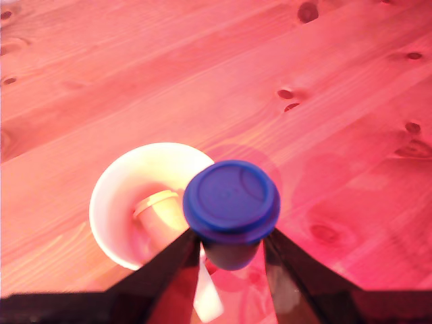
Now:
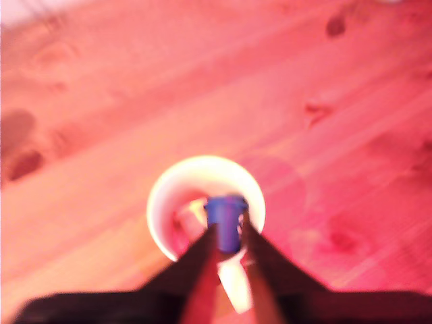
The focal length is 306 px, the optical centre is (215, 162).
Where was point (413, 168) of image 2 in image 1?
[397, 152]
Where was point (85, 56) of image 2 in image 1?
[40, 49]
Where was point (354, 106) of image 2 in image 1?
[331, 91]
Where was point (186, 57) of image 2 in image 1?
[150, 46]
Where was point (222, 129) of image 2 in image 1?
[189, 120]
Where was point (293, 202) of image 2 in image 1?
hidden
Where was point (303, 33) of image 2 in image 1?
[274, 19]
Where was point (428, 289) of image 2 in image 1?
[421, 282]
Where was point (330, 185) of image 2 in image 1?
[308, 174]
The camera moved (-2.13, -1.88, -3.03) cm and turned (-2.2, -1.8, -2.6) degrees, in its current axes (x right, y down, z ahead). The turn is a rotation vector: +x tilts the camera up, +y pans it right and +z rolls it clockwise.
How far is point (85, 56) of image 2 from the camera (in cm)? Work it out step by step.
In image 1: (40, 49)
Lens distortion: small
Corrected for the turn = (40, 49) rotated by (2.2, 1.8, 2.6) degrees = (55, 30)
Shift in x = 55 - 85 = -30 px
Pixels from centre = 55 - 215 = -160 px
Depth = (focal length * move right - pixels from centre * move ahead) / shift = (306 * (-2.13) - (-160) * (-3.03)) / (-30) = (-651.78 - 484.8) / (-30) = -1136.58 / (-30) = 37.9 cm
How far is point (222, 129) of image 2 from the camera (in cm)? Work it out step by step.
In image 1: (189, 120)
Lens distortion: small
Corrected for the turn = (189, 120) rotated by (2.2, 1.8, 2.6) degrees = (201, 107)
Shift in y = 107 - 129 = -22 px
Pixels from centre = 107 - 162 = -55 px
Depth = (focal length * move down - pixels from centre * move ahead) / shift = (306 * (-1.88) - (-55) * (-3.03)) / (-22) = (-575.28 - 166.65) / (-22) = -741.93 / (-22) = 33.7 cm
